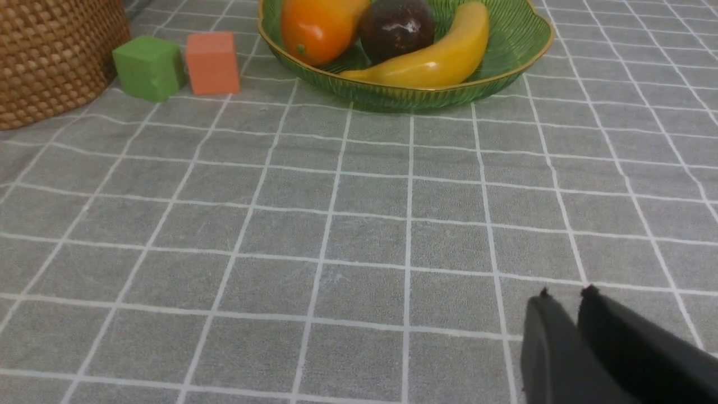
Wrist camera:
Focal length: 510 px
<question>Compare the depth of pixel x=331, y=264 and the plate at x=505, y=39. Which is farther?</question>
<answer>The plate at x=505, y=39, it's more distant.</answer>
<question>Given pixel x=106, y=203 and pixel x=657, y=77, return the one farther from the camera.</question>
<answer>I think pixel x=657, y=77.</answer>
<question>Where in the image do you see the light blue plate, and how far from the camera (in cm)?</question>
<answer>I can't spot any light blue plate.</answer>
